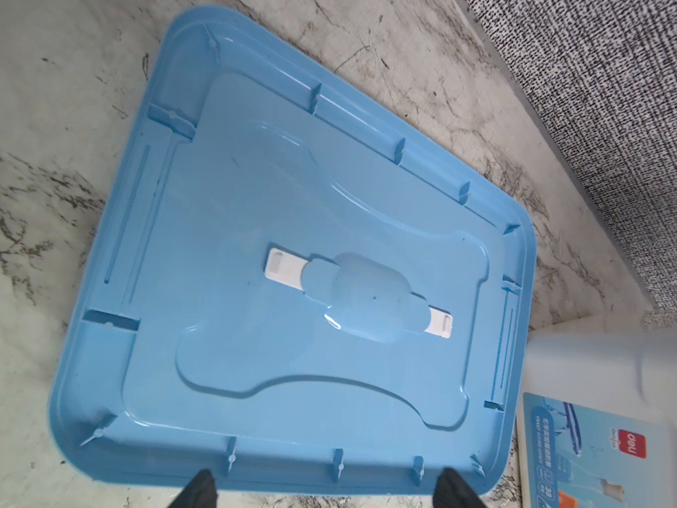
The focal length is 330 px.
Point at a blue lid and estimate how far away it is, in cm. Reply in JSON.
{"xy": [297, 276], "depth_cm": 21.8}
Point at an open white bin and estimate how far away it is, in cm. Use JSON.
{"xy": [638, 386], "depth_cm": 23.0}
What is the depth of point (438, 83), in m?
0.288
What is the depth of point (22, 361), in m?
0.158
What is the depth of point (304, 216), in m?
0.221
